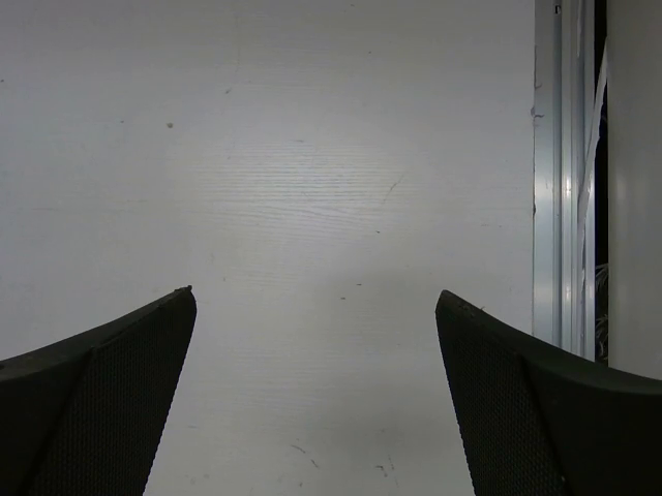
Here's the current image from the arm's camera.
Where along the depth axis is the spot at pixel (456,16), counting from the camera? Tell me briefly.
Looks like 42.3 cm.
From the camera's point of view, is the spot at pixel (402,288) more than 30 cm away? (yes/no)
Yes.
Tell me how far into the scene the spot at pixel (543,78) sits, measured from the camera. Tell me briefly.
Approximately 41.8 cm.
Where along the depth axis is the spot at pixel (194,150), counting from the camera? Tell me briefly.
Close to 43.8 cm.
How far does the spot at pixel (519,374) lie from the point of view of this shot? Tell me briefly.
8.5 cm or so.
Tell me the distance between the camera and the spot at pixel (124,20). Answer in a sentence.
It's roughly 45.1 cm from the lens.
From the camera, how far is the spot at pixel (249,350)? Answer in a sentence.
The depth is 42.5 cm.
